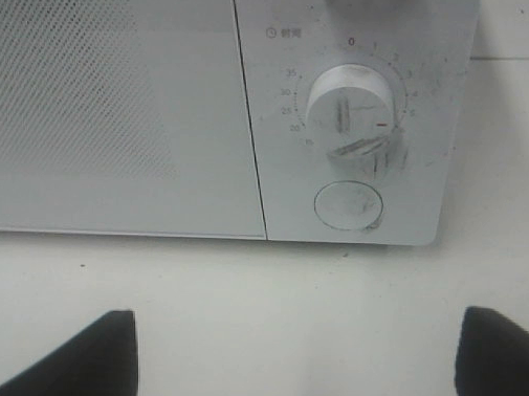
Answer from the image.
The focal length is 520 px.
width of the round button near (345, 204)	1.4 inches.
